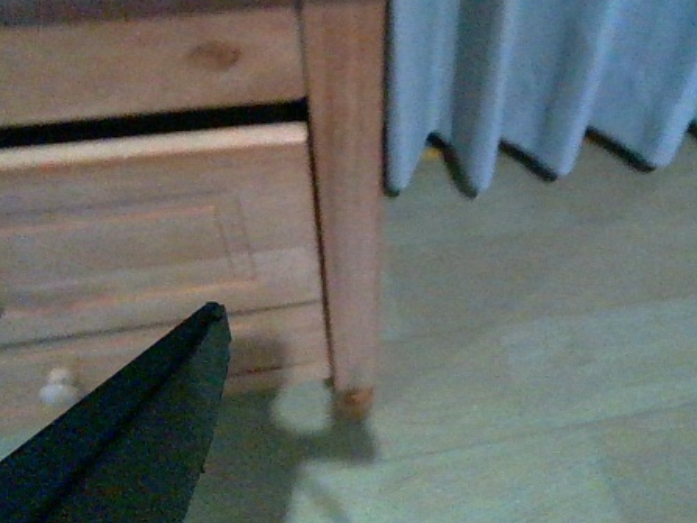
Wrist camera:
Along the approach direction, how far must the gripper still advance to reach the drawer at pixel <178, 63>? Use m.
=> about 0.19 m
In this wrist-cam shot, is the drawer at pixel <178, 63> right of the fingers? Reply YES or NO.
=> NO
